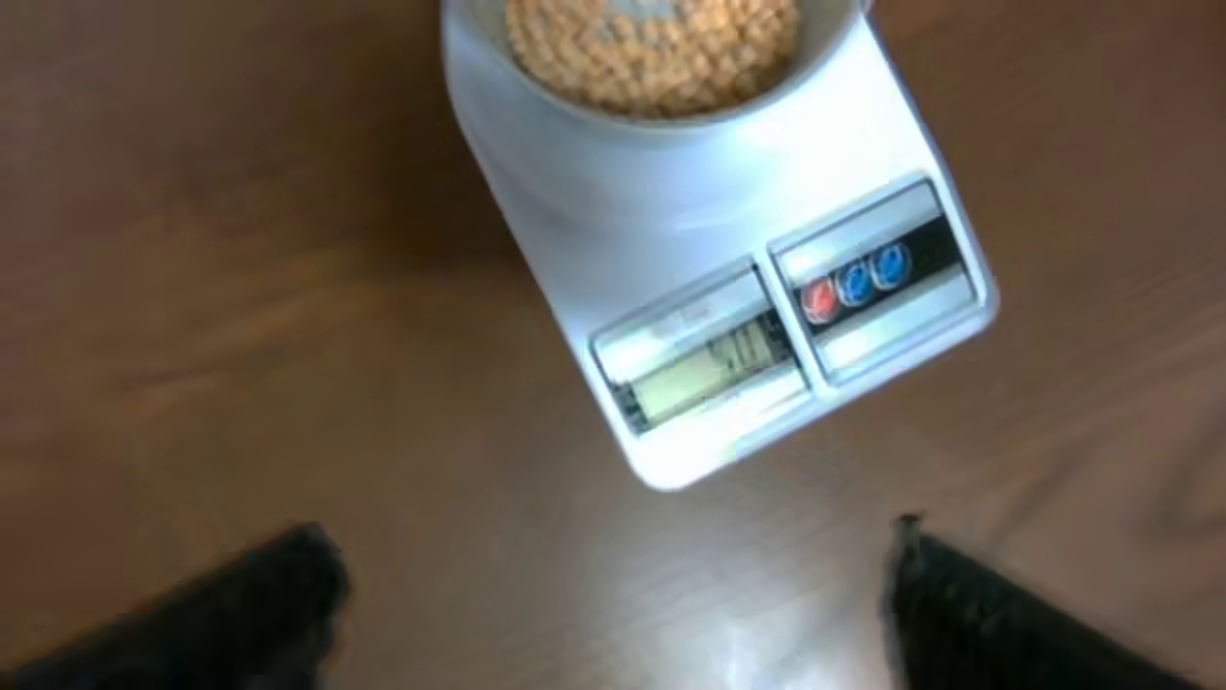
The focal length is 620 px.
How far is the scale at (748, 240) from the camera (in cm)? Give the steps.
Physical size ≈ 15.2 cm
Opposite edges: (529, 262), (897, 78)
Size in the image = √((897 − 529)² + (262 − 78)²) = 411 px
Depth = focal length × physical size / size in the image = 620 × 15.2 / 411 = 22.9 cm
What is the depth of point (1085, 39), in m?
0.256
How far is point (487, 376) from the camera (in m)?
0.240
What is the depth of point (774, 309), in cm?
22.6
